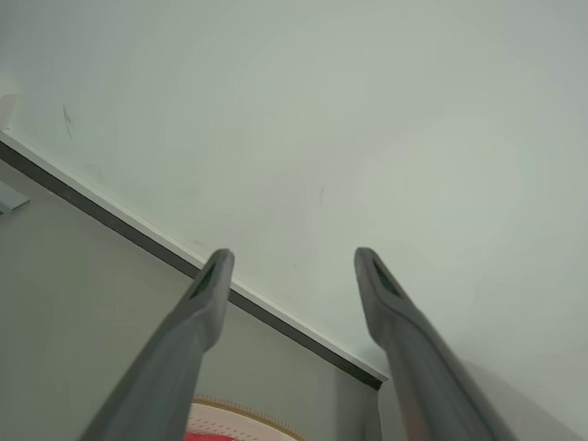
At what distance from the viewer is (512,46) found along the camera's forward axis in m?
0.46

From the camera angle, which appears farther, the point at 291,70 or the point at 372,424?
the point at 372,424

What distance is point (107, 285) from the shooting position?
0.57 m

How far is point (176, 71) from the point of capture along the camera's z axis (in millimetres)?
514

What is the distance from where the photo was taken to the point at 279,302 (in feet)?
2.47

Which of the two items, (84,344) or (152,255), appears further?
(152,255)

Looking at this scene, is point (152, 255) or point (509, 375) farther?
point (509, 375)

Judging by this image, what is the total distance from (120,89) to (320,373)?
794mm

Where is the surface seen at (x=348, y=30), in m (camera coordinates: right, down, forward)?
(0.084, -0.292, 0.470)

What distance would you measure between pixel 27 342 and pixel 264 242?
44.3 centimetres

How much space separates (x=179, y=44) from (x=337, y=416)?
2.843 ft

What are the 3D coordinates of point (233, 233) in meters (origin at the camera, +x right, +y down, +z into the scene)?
(-0.135, 0.030, 0.661)

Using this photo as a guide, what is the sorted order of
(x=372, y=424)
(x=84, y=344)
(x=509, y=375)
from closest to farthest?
(x=84, y=344), (x=372, y=424), (x=509, y=375)

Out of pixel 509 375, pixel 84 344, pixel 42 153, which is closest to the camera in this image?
pixel 84 344

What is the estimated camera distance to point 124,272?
620mm

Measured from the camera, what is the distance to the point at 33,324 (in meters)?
0.45

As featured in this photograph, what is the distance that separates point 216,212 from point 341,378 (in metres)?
0.58

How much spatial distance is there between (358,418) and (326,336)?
0.23 meters

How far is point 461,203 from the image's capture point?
58.8 centimetres

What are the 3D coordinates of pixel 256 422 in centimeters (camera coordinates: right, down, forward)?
(-5.7, 30.6, 43.2)

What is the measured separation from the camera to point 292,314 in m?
0.77

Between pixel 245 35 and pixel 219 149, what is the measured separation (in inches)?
7.68

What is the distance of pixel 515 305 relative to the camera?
0.69 m
